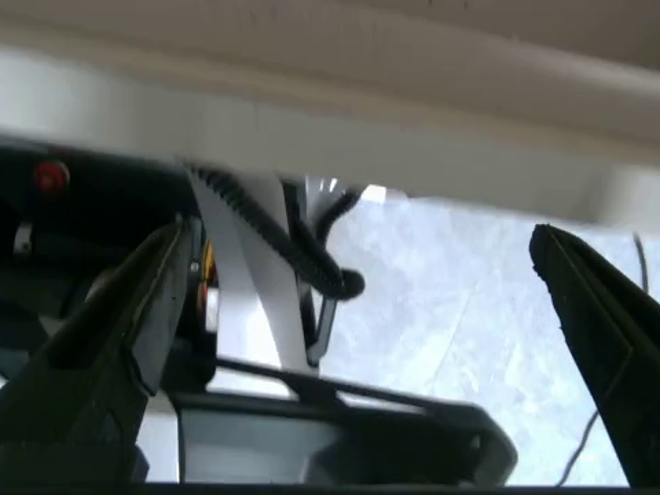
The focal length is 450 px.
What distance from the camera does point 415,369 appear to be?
1005mm

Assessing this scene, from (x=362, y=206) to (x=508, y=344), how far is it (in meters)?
0.47

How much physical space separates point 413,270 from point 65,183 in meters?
0.58

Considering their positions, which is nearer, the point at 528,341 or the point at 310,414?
the point at 310,414

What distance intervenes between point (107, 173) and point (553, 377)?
100.6 centimetres

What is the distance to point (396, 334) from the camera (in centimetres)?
93.9

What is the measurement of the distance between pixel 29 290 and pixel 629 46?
42.6 cm

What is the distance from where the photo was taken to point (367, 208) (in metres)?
0.76

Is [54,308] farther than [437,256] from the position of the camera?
No

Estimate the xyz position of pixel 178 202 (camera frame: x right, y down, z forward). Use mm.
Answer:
(-152, -45, 454)

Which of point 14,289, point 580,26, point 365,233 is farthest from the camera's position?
point 365,233

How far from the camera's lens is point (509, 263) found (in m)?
0.82

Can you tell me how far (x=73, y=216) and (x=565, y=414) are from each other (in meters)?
1.17

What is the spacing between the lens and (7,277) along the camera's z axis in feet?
1.11

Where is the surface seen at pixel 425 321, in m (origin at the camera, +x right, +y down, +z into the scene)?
(0.194, 0.149, 0.912)

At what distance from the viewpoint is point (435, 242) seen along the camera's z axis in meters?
0.79

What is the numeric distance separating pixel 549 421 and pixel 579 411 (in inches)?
3.00

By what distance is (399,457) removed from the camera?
0.29 meters

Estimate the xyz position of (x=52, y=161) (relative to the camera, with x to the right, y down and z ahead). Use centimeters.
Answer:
(-26.0, -8.1, 42.4)

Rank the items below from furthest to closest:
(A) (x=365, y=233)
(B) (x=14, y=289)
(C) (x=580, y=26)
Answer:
(A) (x=365, y=233)
(B) (x=14, y=289)
(C) (x=580, y=26)

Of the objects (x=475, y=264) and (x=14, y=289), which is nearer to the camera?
(x=14, y=289)

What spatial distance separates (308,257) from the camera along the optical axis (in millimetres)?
494

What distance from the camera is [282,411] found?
0.915ft
